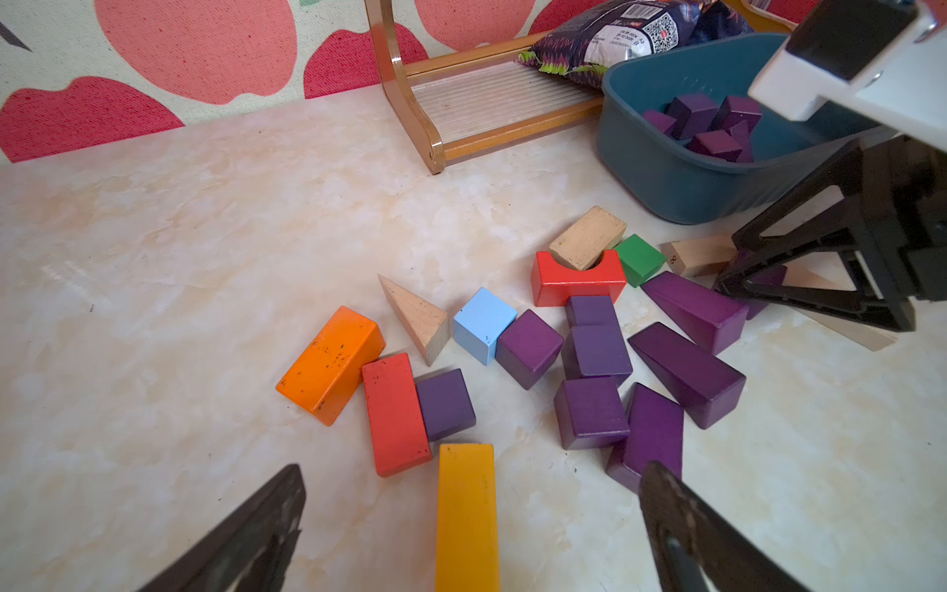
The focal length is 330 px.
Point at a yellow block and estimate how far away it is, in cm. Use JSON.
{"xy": [468, 547], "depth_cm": 15.4}
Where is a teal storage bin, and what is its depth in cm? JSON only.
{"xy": [692, 188], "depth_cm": 25.2}
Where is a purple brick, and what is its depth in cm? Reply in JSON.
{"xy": [705, 385], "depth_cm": 19.2}
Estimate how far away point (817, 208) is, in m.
0.191
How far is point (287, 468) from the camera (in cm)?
9.0
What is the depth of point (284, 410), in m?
0.208
